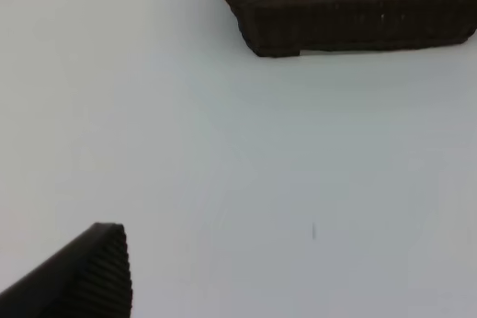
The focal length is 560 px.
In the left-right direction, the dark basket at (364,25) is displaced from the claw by 2.6in to the right.
